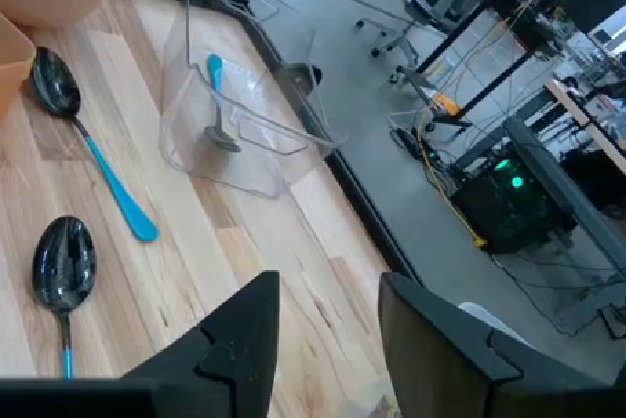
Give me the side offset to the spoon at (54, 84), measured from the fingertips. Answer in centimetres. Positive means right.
-21.9
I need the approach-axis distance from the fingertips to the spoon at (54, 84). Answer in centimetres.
31.5
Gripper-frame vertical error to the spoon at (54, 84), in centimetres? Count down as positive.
-2.4
